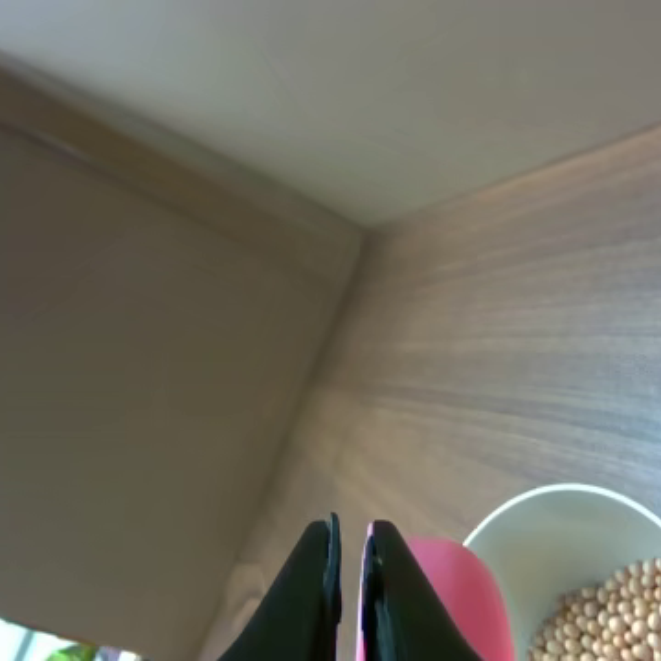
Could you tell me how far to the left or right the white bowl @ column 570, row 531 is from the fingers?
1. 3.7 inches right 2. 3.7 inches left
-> 1
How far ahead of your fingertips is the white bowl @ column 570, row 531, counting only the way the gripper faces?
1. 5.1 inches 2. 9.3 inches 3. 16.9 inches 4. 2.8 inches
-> 1
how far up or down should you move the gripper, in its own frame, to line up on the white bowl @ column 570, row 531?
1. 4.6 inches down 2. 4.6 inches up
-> 1
